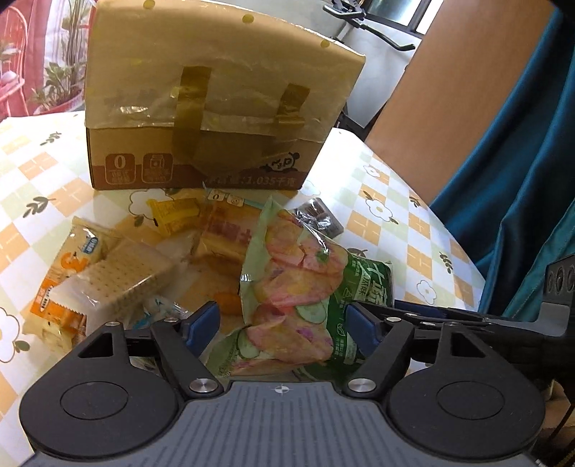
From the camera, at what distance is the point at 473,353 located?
0.07 meters

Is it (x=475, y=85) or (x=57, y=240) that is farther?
(x=475, y=85)

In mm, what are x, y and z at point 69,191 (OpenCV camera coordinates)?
(-235, -54, 220)

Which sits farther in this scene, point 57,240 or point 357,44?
point 357,44

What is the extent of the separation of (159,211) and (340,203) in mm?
233

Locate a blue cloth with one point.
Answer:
(521,179)

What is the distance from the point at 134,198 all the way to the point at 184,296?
0.13m

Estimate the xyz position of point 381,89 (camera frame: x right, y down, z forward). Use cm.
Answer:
(53.3, -83.0, 123.5)

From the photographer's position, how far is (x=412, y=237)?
0.37 metres

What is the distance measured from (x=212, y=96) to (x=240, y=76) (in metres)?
0.03

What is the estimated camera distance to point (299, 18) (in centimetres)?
129.6

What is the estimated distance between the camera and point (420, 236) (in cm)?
37.7

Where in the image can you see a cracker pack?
(122,269)

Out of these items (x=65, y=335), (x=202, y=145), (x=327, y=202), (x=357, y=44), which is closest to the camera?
(x=65, y=335)

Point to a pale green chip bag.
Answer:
(287, 266)

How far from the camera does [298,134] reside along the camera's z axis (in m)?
0.28

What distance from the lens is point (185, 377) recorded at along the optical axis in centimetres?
6.1

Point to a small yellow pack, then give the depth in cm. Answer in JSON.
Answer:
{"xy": [176, 212], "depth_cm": 25.2}

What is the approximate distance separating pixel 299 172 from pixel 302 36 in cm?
16.9

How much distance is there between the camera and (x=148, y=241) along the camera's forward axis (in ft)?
0.72

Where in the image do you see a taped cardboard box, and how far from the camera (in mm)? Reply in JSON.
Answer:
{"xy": [215, 89], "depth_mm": 209}

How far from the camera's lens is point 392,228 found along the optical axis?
36.3cm
